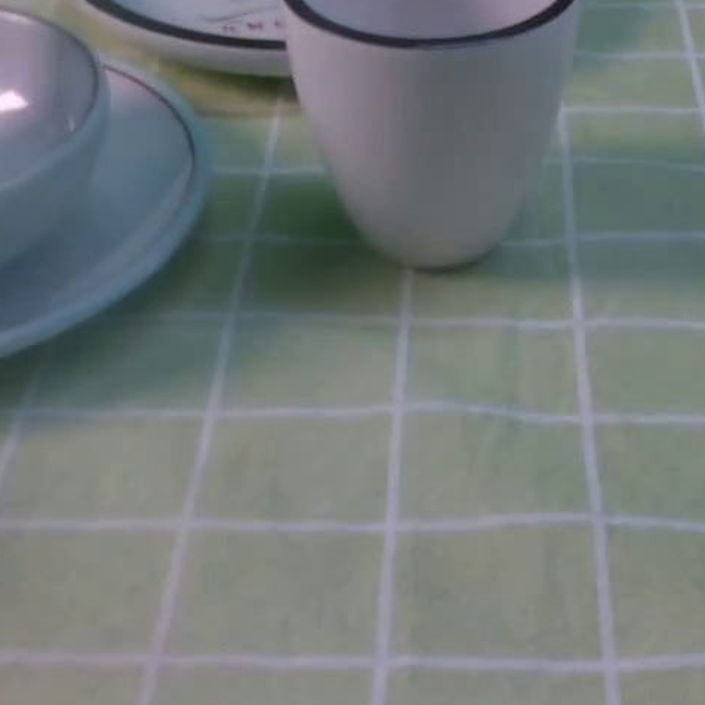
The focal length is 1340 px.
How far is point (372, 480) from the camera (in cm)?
32.3
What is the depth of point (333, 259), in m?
0.391
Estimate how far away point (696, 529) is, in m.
0.309
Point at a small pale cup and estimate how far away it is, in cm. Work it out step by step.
Pixel: (434, 11)
Edges: (298, 95), (562, 95)
Apparent size = 562 - 298 = 264 px
Real size: about 6.9 cm
Distance from the camera = focal length * real size / apparent size = 1340 * 6.9 / 264 = 35.0 cm
